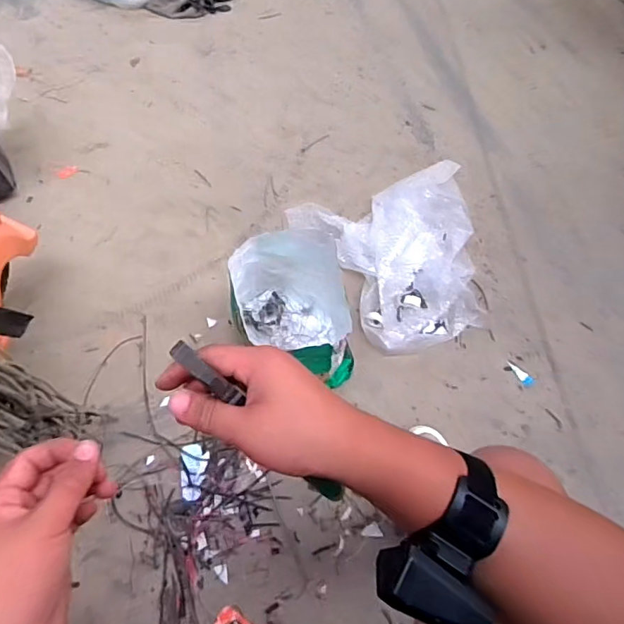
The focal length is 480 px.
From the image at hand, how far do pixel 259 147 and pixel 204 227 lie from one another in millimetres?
298

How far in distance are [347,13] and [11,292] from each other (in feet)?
4.498

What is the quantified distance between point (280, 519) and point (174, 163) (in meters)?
0.882

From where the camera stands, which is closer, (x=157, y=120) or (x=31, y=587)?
(x=31, y=587)

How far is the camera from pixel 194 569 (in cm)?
83.5

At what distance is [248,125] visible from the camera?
1.290m

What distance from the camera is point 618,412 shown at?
97.7cm

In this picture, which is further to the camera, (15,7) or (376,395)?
(15,7)

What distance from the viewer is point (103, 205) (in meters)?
1.152

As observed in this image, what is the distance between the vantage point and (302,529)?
870mm

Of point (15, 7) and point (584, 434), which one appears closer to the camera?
point (584, 434)

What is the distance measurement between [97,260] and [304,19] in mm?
1124

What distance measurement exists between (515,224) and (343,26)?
0.932 meters

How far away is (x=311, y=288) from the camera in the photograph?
1016mm

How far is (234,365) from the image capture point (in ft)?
1.093

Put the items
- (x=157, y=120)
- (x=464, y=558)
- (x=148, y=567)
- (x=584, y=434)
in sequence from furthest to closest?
1. (x=157, y=120)
2. (x=584, y=434)
3. (x=148, y=567)
4. (x=464, y=558)

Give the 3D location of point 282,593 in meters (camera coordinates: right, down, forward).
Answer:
(-0.049, 0.445, 0.830)

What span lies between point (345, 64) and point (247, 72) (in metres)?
0.314

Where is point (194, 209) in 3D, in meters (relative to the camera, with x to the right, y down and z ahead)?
(-0.293, -0.258, 1.161)

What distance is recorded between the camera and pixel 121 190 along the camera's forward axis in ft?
3.875

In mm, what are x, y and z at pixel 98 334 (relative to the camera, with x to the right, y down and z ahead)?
(-452, 42, 1014)

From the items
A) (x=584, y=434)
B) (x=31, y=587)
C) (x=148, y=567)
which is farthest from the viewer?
(x=584, y=434)

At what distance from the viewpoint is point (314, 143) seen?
128.6cm
